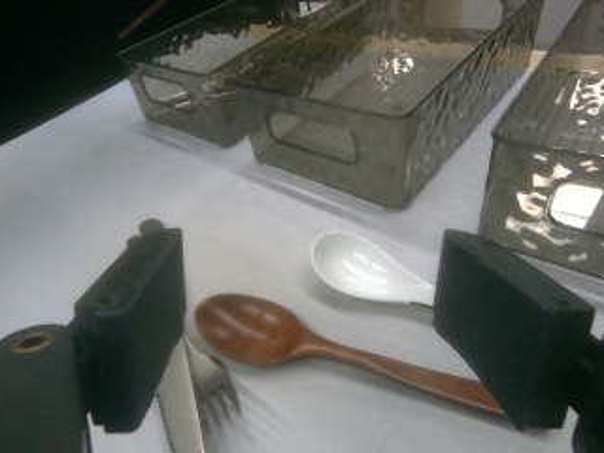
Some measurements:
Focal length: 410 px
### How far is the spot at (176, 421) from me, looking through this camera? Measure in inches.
7.5

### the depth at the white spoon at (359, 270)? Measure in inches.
9.9

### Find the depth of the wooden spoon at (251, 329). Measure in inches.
8.8

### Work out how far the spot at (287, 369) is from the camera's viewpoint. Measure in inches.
8.8

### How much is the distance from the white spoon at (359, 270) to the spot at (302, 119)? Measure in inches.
4.7

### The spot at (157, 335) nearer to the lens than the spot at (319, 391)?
Yes.

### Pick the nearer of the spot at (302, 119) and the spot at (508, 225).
spot at (508, 225)

